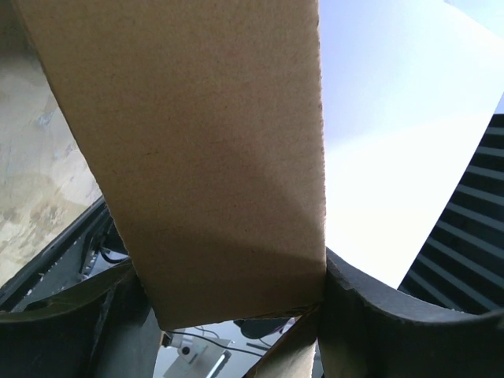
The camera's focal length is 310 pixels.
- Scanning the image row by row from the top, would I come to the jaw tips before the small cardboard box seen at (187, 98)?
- No.
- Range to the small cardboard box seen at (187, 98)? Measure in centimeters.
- The depth is 8.0 centimetres.
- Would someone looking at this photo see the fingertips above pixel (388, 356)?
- Yes.
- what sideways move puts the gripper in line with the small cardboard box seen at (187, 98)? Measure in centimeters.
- 1.0 centimetres to the left or so.
